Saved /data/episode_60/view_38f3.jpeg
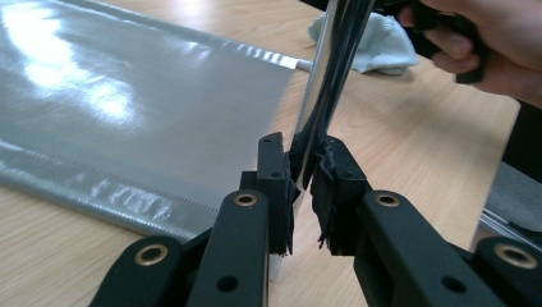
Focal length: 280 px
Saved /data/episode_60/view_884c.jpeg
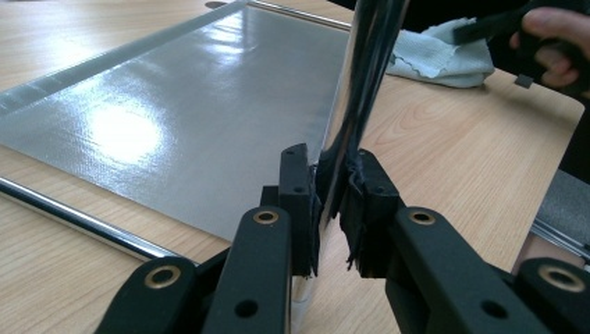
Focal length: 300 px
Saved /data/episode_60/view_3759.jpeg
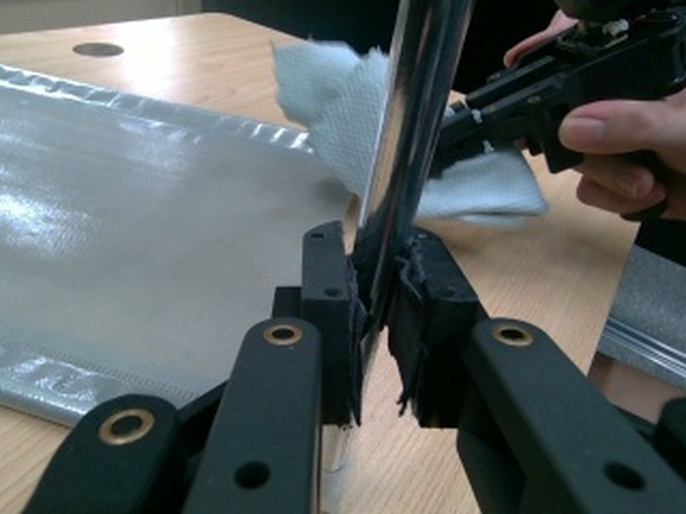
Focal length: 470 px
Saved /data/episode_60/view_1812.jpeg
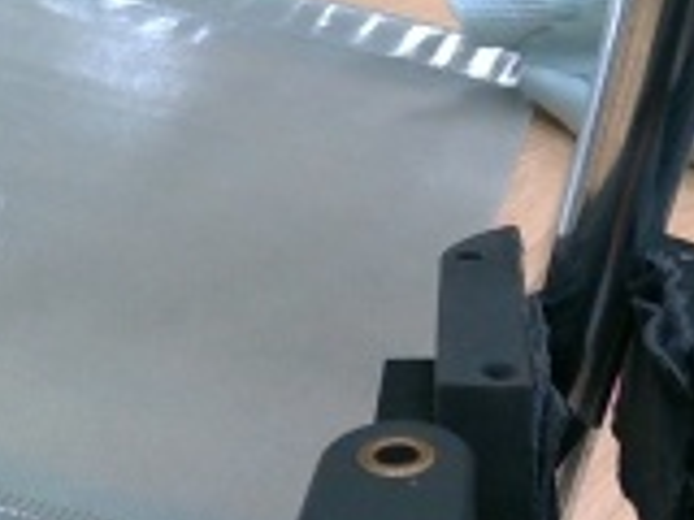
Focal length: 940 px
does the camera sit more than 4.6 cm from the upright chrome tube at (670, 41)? yes
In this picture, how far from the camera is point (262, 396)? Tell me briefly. Somewhere near 21.3 cm.
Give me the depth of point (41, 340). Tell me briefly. 22.3 cm, roughly.
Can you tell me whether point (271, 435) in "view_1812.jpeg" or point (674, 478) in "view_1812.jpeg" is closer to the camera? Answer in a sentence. Point (674, 478) in "view_1812.jpeg" is closest.
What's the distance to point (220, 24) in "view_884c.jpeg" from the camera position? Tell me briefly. Estimated at 43.7 cm.
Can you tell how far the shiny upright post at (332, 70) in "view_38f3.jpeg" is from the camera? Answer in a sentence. The camera is 8.0 cm from the shiny upright post at (332, 70) in "view_38f3.jpeg".
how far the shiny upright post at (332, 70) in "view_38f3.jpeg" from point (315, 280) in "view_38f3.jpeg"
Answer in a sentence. That's roughly 12.0 cm.
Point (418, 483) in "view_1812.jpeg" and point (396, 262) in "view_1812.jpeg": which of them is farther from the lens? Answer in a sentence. Point (396, 262) in "view_1812.jpeg" is further.
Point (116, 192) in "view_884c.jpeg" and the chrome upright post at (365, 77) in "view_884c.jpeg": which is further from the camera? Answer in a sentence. I'd go with point (116, 192) in "view_884c.jpeg".
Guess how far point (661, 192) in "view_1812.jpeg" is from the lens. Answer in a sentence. I'd say 9.0 cm.
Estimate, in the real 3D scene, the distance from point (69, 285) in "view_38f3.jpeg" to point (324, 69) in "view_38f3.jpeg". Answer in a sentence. I get 14.8 cm.
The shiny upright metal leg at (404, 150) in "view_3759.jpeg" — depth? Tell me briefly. Looks like 8.3 cm.
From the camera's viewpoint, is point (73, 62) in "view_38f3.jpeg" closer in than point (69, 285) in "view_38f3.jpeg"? no
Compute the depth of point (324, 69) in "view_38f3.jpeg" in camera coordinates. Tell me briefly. Roughly 8.0 cm from the viewpoint.
